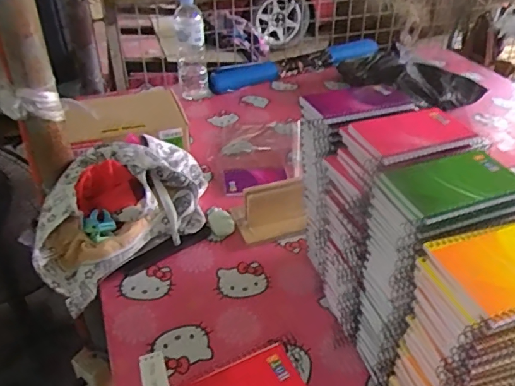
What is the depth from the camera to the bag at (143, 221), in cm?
81.7
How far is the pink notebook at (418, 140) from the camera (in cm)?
57.4
